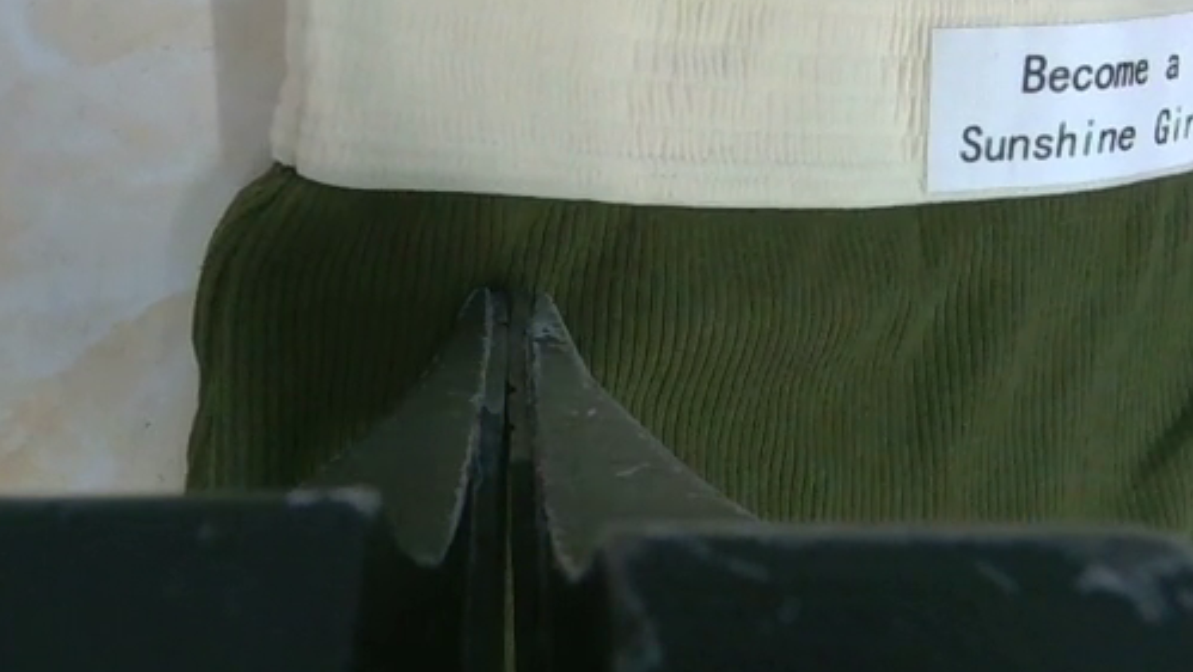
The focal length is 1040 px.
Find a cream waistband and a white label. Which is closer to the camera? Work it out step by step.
Cream waistband: at (553, 56), depth: about 15.0 cm
White label: at (1072, 104), depth: about 17.6 cm
Comparison: 15.0 < 17.6
Closer to the camera: cream waistband
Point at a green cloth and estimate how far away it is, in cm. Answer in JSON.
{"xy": [1129, 355], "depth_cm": 19.6}
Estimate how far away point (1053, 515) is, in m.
0.192
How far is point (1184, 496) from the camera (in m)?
0.202
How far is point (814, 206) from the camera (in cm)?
16.7
